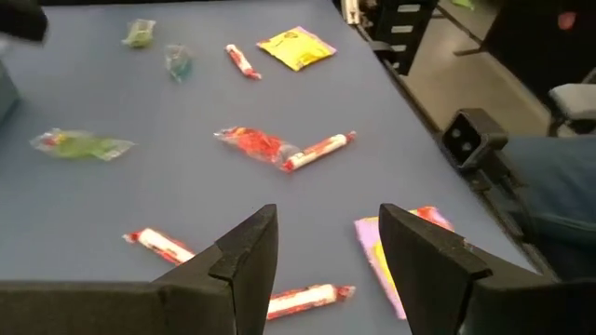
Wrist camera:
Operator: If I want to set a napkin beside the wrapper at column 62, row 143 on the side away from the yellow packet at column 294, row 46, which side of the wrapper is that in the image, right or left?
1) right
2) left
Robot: 2
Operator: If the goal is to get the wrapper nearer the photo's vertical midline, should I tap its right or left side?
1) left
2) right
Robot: 1
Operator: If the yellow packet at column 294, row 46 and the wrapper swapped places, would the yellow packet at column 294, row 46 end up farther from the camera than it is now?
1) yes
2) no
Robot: 2
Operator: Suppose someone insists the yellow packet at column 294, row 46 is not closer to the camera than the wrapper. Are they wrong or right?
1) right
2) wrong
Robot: 1
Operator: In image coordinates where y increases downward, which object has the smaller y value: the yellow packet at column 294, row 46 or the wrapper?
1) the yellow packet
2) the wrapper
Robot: 1
